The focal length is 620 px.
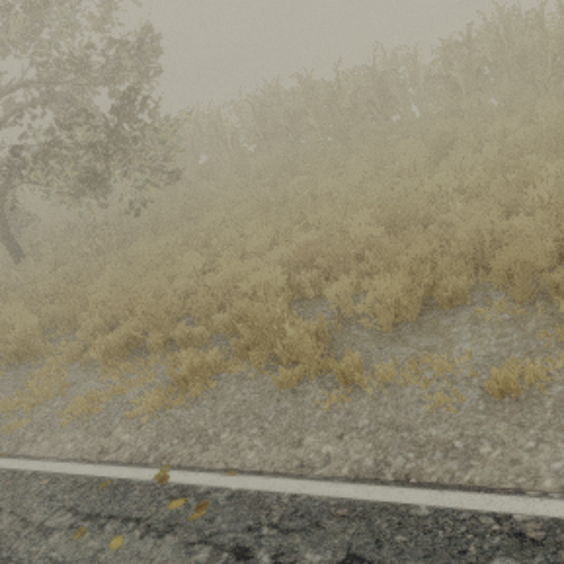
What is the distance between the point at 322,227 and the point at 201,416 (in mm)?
4900

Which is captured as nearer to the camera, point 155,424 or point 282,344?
point 155,424

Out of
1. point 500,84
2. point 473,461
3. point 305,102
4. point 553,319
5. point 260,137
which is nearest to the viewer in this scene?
point 473,461

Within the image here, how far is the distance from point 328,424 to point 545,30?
33.8 feet

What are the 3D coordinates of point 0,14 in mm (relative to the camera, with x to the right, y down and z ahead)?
(-6136, -5683, 14102)

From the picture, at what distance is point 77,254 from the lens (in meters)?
15.2

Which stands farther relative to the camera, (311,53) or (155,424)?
(311,53)

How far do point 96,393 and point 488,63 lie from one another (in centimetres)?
1159

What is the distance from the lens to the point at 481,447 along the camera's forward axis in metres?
4.72

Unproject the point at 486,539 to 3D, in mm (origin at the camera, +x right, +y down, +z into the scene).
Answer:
(1250, 1593, 3721)

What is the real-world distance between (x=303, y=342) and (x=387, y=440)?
167 centimetres

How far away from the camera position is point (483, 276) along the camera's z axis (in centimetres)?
725

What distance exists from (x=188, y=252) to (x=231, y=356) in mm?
4328

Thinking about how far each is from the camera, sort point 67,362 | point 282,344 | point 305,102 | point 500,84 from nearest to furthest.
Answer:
1. point 282,344
2. point 67,362
3. point 500,84
4. point 305,102

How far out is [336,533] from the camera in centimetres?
414

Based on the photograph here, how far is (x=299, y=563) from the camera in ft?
13.0

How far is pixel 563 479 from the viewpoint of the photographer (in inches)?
164

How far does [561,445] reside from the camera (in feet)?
14.7

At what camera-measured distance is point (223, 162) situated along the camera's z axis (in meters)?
18.4

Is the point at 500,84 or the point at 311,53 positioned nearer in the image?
the point at 500,84

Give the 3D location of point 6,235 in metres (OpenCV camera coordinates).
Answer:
(-7.01, -1.10, 15.76)

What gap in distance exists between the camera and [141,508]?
16.7ft
